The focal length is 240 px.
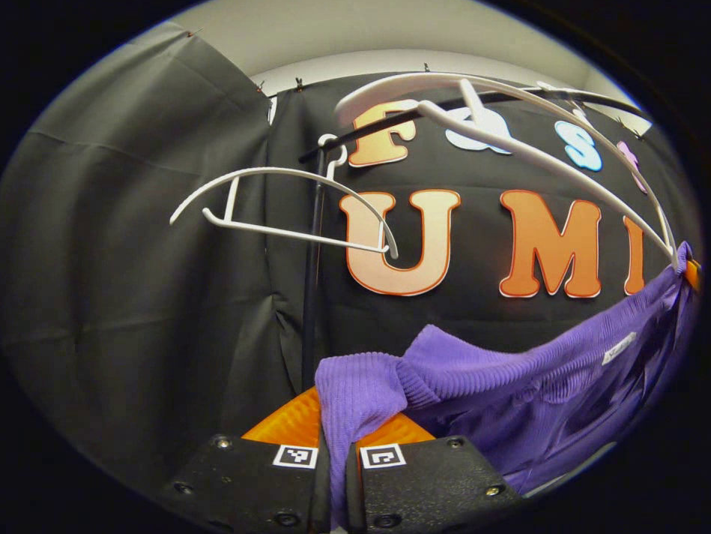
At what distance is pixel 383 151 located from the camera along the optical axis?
1.934 feet

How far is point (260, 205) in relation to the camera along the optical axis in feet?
2.30

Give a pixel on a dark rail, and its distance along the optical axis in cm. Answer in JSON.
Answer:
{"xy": [374, 128], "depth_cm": 26.3}

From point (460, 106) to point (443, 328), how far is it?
525 millimetres

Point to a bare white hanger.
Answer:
(282, 206)

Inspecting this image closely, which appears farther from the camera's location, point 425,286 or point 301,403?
point 425,286

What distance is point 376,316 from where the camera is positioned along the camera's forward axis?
0.62 m

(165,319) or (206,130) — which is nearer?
(165,319)

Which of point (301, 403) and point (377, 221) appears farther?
point (377, 221)

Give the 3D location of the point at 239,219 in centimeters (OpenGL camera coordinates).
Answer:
(-32.9, 15.6, -61.4)

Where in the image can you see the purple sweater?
(499, 386)

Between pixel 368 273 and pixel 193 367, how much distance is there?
51.8cm

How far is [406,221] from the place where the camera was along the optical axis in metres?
0.58

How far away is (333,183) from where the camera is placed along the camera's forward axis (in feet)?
1.03

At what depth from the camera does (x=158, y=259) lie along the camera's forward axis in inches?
14.71

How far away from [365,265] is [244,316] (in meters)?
0.37

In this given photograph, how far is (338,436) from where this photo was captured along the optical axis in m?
0.07

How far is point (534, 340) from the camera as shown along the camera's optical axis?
0.46m

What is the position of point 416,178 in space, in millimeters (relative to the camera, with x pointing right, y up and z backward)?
(159, 255, -562)

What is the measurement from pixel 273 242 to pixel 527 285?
2.379 ft
